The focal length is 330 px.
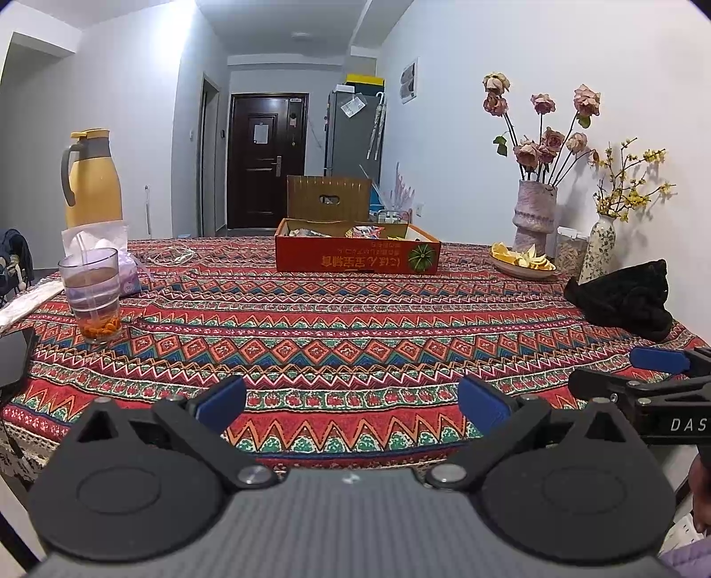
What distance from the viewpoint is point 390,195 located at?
9.439 feet

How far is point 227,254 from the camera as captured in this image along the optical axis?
28.94 inches

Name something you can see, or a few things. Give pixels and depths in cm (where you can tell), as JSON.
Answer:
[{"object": "yellow jug", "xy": [91, 178], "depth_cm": 47.8}, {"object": "glass cup", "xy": [92, 294]}, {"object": "red cardboard box", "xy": [358, 258], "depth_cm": 63.5}]

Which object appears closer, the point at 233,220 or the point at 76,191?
the point at 76,191

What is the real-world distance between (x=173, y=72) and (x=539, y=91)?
2843 mm

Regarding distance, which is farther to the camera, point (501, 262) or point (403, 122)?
point (403, 122)

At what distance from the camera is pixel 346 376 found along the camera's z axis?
0.325m

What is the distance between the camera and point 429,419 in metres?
0.267

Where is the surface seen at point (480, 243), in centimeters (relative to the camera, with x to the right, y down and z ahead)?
(59.0, -24.1, 144.7)

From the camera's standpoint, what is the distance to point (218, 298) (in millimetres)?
487

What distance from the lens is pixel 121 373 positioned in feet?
0.918

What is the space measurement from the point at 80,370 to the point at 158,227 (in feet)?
9.366

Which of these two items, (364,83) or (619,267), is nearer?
(619,267)

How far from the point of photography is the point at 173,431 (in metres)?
0.071

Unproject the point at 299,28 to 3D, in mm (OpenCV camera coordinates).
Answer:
(-630, -3136, 2920)

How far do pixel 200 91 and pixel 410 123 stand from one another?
7.750 ft

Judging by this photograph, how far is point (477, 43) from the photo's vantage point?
1.206 m

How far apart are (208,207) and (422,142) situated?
9.849 ft
